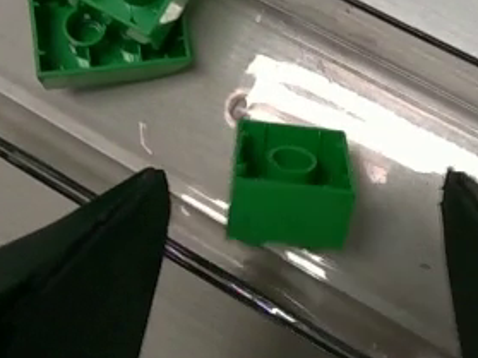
**the small green studded plastic brick at [292, 197] how wide
a: 2 centimetres
b: 3 centimetres**
b

**How much distance separates the camera from the small green studded plastic brick at [292, 197]?
a: 13 centimetres
b: 19 centimetres**
b

